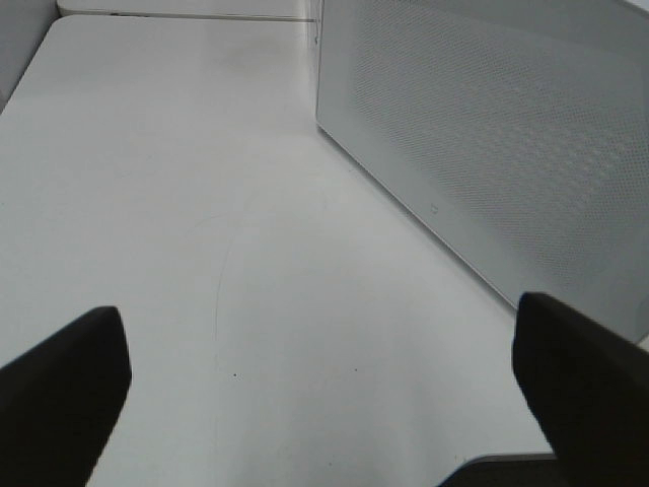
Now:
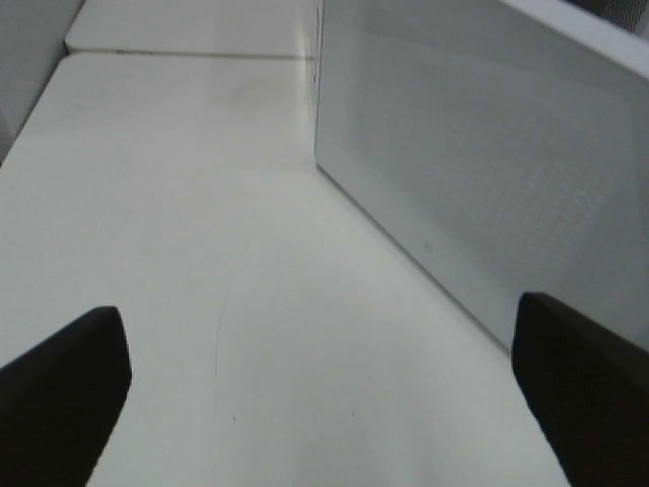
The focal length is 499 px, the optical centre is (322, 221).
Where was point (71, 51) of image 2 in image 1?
[64, 13]
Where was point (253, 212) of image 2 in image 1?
[253, 177]
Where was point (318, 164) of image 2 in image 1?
[320, 127]
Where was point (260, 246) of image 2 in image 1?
[261, 211]
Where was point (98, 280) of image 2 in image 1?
[98, 246]
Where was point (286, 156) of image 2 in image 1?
[287, 120]
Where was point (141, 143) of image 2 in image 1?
[138, 107]
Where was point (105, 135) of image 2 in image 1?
[101, 99]
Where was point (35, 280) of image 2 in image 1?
[34, 247]
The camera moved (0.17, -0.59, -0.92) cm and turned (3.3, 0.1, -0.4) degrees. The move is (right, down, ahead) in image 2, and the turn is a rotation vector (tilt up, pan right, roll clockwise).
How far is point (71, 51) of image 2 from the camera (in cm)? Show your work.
Same point in image 1: (64, 13)
Lens distortion: small
With the camera's turn undone = (64, 13) rotated by (-3.3, -0.1, 0.4) degrees = (70, 44)
Parallax in y = 44 − 51 = -7 px, too small to triangulate
Depth by eye ≈ 73.8 cm
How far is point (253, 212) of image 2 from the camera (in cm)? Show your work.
Same point in image 1: (253, 177)
Lens distortion: small
With the camera's turn undone = (253, 177) rotated by (-3.3, -0.1, 0.4) degrees = (253, 205)
Parallax in y = 205 − 212 = -7 px, too small to triangulate
Depth by eye ≈ 52.2 cm
